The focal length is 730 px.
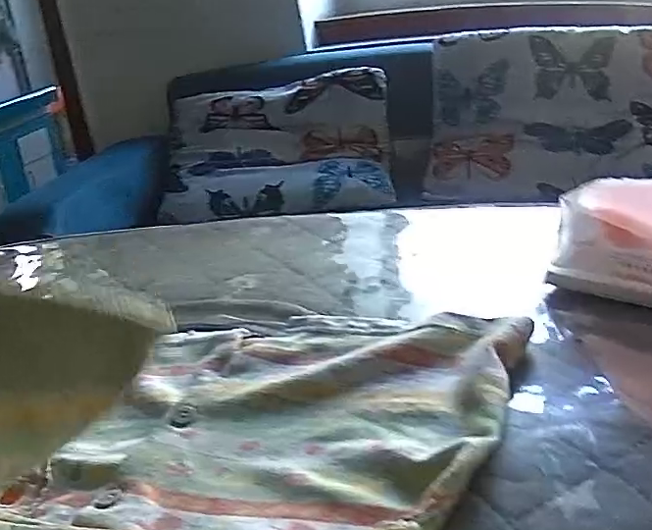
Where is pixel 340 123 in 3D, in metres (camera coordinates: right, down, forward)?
(0.042, -0.384, 1.940)

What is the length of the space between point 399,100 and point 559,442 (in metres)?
1.729

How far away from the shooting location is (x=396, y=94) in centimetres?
195.4

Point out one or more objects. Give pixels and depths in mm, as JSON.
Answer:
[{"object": "patterned shirt", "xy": [281, 469], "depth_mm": 324}]

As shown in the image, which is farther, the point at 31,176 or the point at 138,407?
the point at 31,176

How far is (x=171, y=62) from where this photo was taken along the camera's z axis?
224.1 cm

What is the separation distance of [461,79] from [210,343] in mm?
1554

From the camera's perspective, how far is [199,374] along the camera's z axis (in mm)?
425

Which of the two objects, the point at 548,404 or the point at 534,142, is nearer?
the point at 548,404

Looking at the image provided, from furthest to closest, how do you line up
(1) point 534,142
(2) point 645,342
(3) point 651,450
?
(1) point 534,142
(2) point 645,342
(3) point 651,450

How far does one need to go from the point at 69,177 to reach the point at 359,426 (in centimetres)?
165.1

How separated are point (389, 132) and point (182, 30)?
0.754 metres

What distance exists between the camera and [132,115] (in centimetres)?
232.8

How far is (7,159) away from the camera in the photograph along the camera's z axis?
346.0cm

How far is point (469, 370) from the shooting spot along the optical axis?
367mm

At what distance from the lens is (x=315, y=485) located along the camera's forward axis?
0.997 ft

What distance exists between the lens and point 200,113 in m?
2.054

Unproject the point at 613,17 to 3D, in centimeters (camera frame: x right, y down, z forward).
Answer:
(90.5, -83.1, 212.2)
